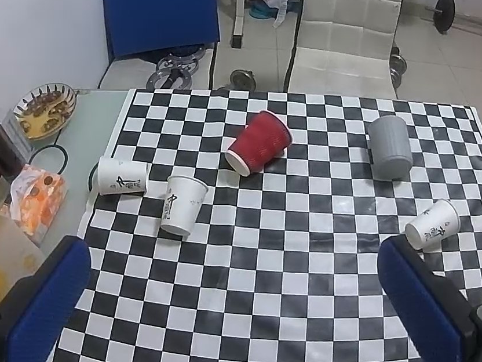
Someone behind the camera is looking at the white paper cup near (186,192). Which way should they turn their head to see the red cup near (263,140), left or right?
right
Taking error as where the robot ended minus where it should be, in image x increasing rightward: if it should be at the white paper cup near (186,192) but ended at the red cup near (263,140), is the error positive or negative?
positive
